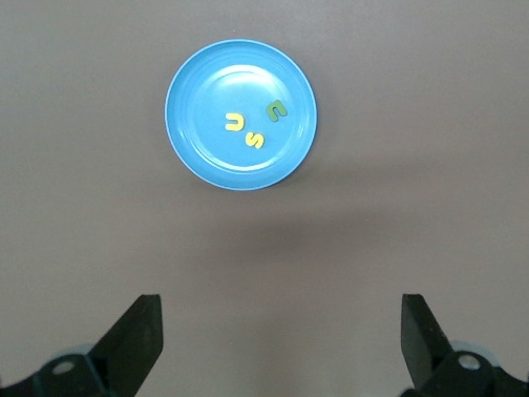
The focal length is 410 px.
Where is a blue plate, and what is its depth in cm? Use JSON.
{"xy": [240, 108], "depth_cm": 54.7}
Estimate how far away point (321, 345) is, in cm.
61.3
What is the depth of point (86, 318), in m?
0.600
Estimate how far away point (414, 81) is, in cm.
55.1
